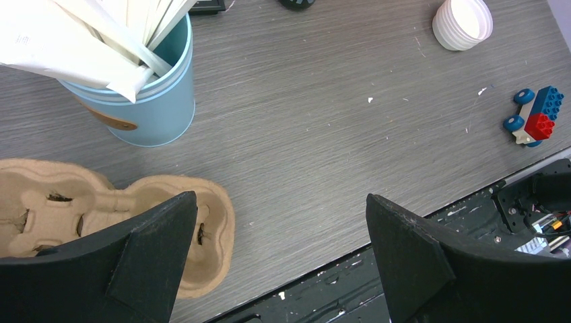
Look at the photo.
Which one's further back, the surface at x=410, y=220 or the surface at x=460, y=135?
the surface at x=460, y=135
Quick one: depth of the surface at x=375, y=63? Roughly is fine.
~18 in
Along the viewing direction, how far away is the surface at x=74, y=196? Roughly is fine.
~11 in
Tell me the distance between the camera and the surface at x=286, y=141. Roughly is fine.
~15 in
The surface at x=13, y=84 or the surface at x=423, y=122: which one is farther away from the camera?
the surface at x=423, y=122
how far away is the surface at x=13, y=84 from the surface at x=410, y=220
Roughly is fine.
~16 in
